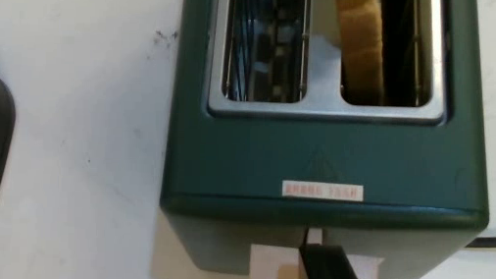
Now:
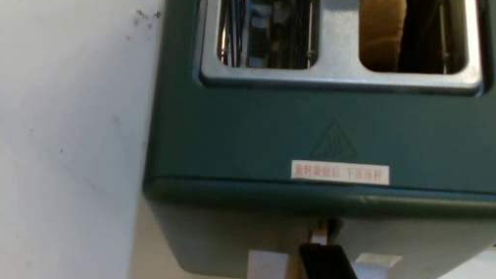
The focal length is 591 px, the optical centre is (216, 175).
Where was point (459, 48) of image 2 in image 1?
[427, 83]
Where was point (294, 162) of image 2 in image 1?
[284, 182]
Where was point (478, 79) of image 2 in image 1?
[441, 111]
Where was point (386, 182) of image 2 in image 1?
[361, 199]
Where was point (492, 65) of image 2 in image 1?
[454, 99]
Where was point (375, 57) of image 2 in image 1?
[360, 87]
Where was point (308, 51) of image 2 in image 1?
[300, 84]
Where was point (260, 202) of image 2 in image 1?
[257, 215]
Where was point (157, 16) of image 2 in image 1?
[174, 36]
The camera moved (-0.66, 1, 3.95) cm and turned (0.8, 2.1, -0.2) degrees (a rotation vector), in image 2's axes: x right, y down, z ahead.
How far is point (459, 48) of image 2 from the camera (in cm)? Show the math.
Same point in image 1: (427, 83)
Lens distortion: small
Corrected for the turn = (427, 83) rotated by (-0.8, -2.1, 0.2) degrees = (403, 93)
Shift in x = 403 − 459 = -56 px
Pixels from centre = 403 − 216 = 187 px
Depth = (focal length × move right − pixels from centre × move ahead) ÷ shift = (591 × (-0.66) − 187 × 3.95) ÷ (-56) = (-390.06 − 738.65) ÷ (-56) = -1128.71 ÷ (-56) = 20.2 cm
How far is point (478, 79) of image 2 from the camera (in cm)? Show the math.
Same point in image 1: (441, 111)
Lens distortion: small
Corrected for the turn = (441, 111) rotated by (-0.8, -2.1, 0.2) degrees = (416, 121)
Shift in x = 416 − 478 = -62 px
Pixels from centre = 416 − 216 = 200 px
Depth = (focal length × move right − pixels from centre × move ahead) ÷ shift = (591 × (-0.66) − 200 × 3.95) ÷ (-62) = (-390.06 − 790) ÷ (-62) = -1180.06 ÷ (-62) = 19.0 cm
